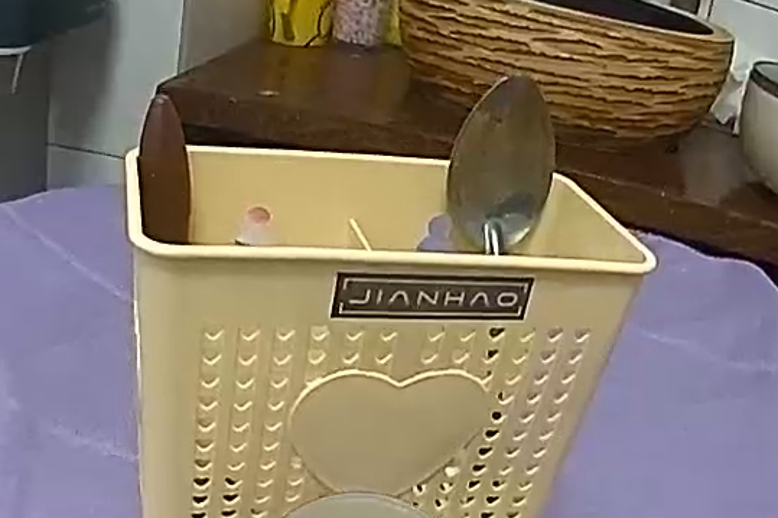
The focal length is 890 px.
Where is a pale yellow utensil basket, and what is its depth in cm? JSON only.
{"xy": [337, 357], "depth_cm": 22.6}
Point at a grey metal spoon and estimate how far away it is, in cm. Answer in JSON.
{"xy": [505, 149], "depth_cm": 26.9}
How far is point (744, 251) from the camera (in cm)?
80.4
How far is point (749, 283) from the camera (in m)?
0.60
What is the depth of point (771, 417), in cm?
46.2
